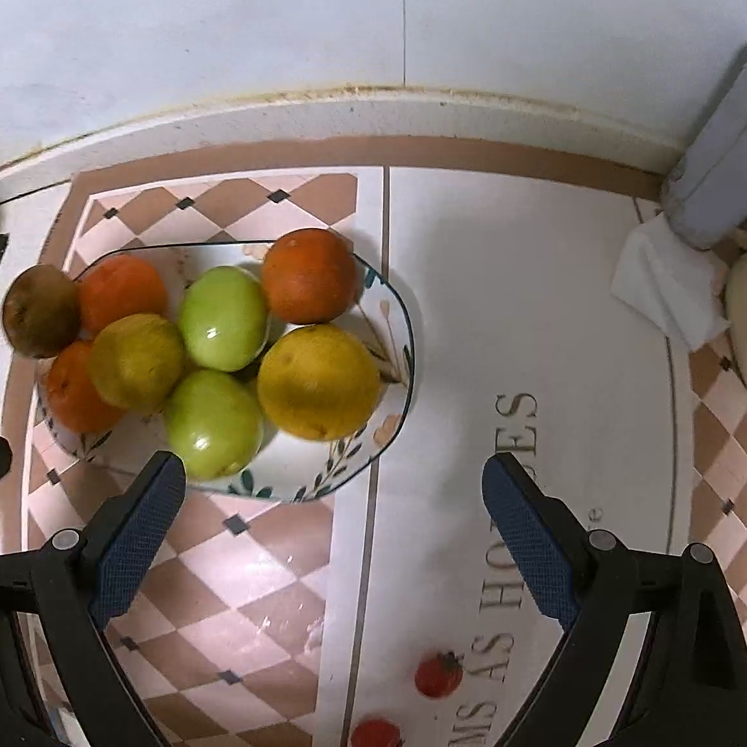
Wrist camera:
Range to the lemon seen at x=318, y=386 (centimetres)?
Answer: The camera is 18.1 centimetres from the lemon seen at x=318, y=386.
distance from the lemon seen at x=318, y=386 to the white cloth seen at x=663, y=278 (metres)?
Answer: roughly 0.269 metres
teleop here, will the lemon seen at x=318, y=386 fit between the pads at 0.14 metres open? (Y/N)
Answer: Y
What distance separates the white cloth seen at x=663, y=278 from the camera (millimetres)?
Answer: That's 222 millimetres.
